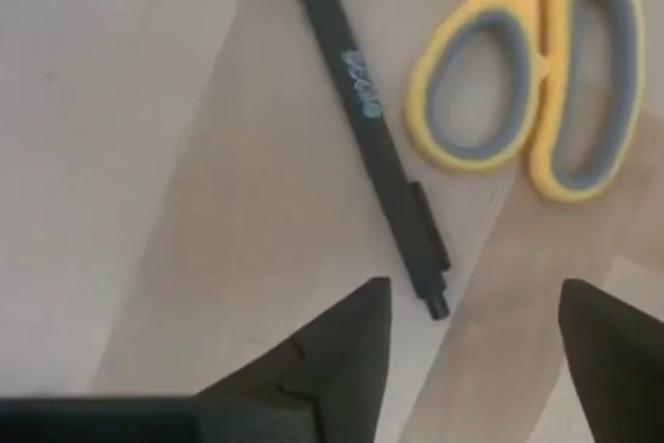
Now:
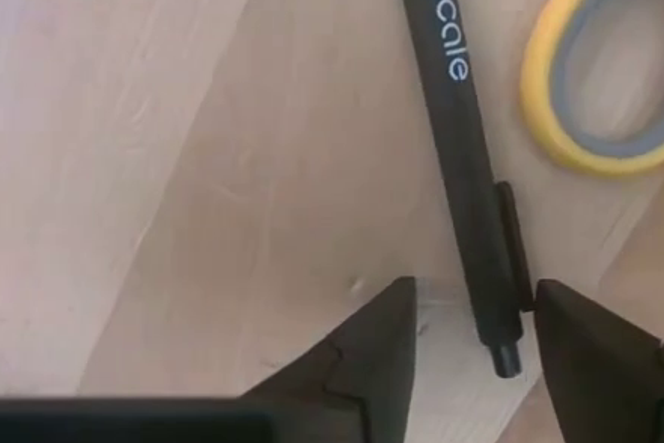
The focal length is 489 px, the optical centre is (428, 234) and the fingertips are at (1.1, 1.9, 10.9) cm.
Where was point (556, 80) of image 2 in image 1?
[430, 113]
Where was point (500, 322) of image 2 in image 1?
[430, 282]
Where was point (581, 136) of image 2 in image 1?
[453, 148]
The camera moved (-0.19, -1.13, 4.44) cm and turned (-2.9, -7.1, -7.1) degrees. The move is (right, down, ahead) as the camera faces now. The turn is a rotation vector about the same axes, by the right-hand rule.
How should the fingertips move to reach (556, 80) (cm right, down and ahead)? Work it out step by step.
Match in image 1: (430, 113)
Lens distortion: small
With the camera's turn undone = (430, 113) rotated by (2.9, 7.1, 7.1) degrees = (508, 90)
Shift in x = 508 − 556 = -48 px
Pixels from centre = 508 − 428 = 80 px
Depth = (focal length × move right − pixels from centre × move ahead) ÷ shift = (489 × (-0.19) − 80 × 4.44) ÷ (-48) = (-92.91 − 355.2) ÷ (-48) = -448.11 ÷ (-48) = 9.3 cm
Right of the camera = (x − centre x) × depth ÷ focal length = (556 − 428) × 9.3 ÷ 489 = 2.4 cm
Down from the camera = (y − centre y) × depth ÷ focal length = (80 − 234) × 9.3 ÷ 489 = -2.9 cm
From the fingertips = (right, down, depth) − fingertips = (2.4, -2.9, 9.3) − (1.1, 1.9, 10.9) = (1.3, -4.8, -1.6) cm
Between the fingers? no
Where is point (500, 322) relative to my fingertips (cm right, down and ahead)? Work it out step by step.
Match in image 1: (430, 282)
Lens distortion: small
With the camera's turn undone = (430, 282) rotated by (2.9, 7.1, 7.1) degrees = (486, 261)
Shift in y = 261 − 322 = -61 px
Pixels from centre = 261 − 234 = 27 px
Depth = (focal length × move down − pixels from centre × move ahead) ÷ shift = (489 × (-1.13) − 27 × 4.44) ÷ (-61) = (-552.57 − 119.88) ÷ (-61) = -672.45 ÷ (-61) = 11.0 cm
Right of the camera = (x − centre x) × depth ÷ focal length = (500 − 428) × 11.0 ÷ 489 = 1.6 cm
Down from the camera = (y − centre y) × depth ÷ focal length = (322 − 234) × 11.0 ÷ 489 = 2.0 cm
From the fingertips = (right, down, depth) − fingertips = (1.6, 2.0, 11.0) − (1.1, 1.9, 10.9) = (0.5, 0.1, 0.1) cm
Between the fingers? yes
